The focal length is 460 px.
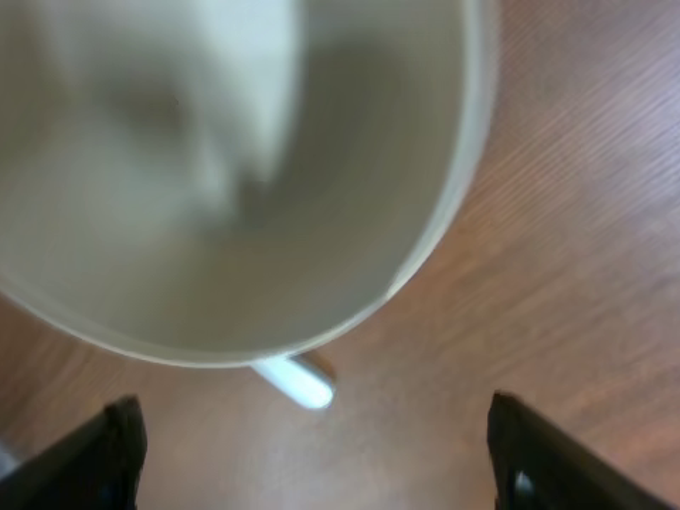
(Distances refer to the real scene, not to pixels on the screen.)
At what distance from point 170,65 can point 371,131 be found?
8.1 centimetres

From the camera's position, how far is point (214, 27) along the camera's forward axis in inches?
6.36

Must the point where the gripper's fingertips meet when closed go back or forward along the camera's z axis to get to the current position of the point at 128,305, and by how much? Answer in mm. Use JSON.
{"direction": "forward", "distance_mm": 66}

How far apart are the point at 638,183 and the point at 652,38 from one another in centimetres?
4.8

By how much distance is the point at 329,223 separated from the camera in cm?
18.9

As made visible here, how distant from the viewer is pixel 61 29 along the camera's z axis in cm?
16.8

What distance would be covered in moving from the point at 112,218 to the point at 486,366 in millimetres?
177

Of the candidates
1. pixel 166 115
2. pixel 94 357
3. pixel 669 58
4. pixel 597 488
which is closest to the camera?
pixel 597 488

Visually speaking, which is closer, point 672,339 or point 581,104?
point 581,104

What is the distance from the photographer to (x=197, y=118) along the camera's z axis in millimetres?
179

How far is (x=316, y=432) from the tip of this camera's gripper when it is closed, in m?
0.177

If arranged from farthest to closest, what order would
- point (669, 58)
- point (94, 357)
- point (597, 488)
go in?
point (94, 357) > point (669, 58) > point (597, 488)

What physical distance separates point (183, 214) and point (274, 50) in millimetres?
82

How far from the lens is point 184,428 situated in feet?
0.900

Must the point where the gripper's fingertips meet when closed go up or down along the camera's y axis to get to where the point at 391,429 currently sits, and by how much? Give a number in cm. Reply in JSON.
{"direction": "down", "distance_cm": 5.9}

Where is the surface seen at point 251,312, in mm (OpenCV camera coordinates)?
(-32, 20, 162)

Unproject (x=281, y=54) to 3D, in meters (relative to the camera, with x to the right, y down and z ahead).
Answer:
(-0.021, -0.072, 0.163)

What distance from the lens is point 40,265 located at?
6.01 inches

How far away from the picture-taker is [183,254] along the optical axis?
189mm

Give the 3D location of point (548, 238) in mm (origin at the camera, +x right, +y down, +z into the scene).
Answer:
(81, -6, 184)

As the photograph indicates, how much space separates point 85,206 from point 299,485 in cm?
21.1

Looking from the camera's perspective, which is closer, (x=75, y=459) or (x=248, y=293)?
(x=75, y=459)

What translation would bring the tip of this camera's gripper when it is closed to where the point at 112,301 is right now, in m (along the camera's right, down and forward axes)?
(-0.074, -0.018, 0.064)

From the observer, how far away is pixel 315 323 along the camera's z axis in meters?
0.150

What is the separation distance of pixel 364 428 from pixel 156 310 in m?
0.140

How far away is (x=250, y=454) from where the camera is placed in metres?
0.277
